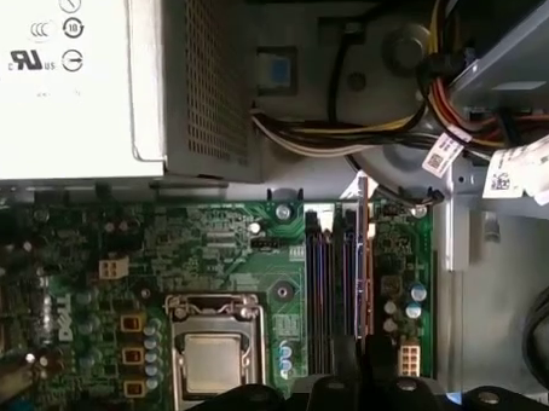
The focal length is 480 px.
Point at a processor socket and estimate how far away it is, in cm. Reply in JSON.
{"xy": [218, 328], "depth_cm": 25.7}
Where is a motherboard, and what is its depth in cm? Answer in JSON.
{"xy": [126, 314], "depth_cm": 25.7}
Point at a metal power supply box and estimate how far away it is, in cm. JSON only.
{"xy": [91, 48], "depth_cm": 11.2}
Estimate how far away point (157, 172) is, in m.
0.114
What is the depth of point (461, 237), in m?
0.261
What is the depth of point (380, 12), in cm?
25.7
